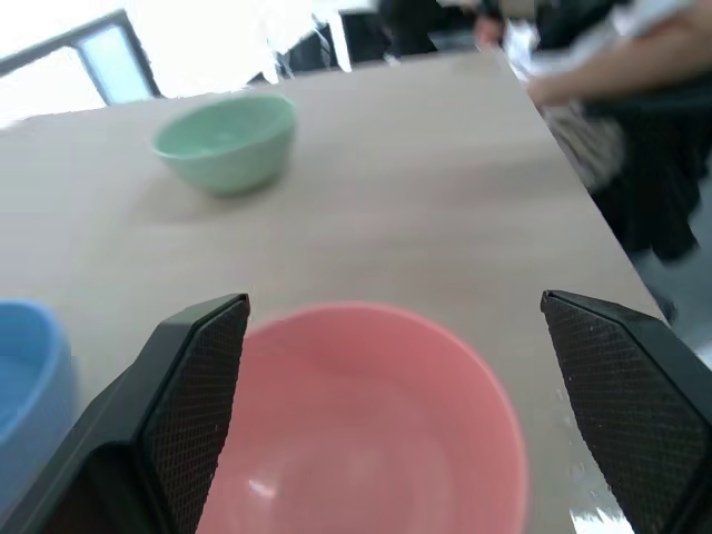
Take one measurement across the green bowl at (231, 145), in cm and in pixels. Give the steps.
Physical size ≈ 11.5 cm
Opposite edges: (171, 169), (295, 121)
Size in the image = √((295 − 171)² + (169 − 121)²) = 133 px
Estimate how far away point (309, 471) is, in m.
0.20
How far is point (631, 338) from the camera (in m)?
0.07
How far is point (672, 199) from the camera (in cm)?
85.2
